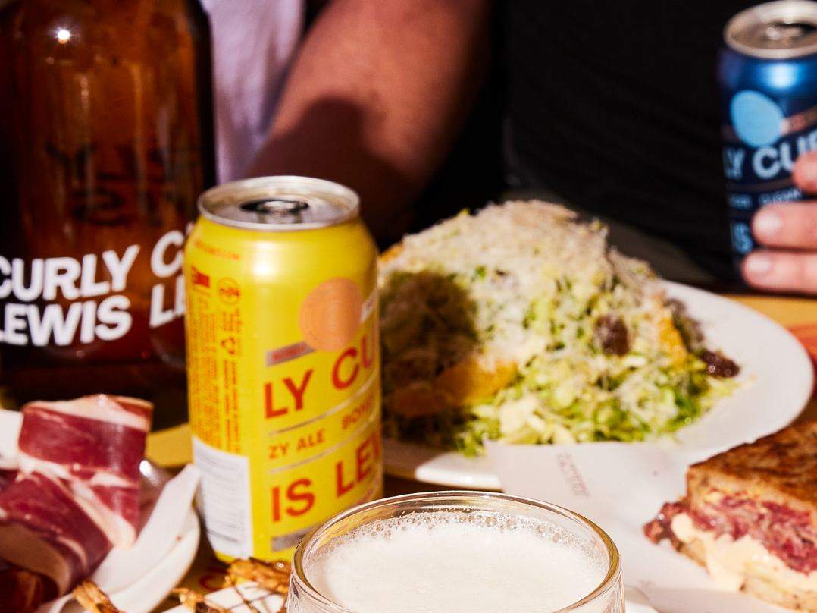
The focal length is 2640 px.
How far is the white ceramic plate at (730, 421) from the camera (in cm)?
112.6
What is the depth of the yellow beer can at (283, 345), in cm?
91.2
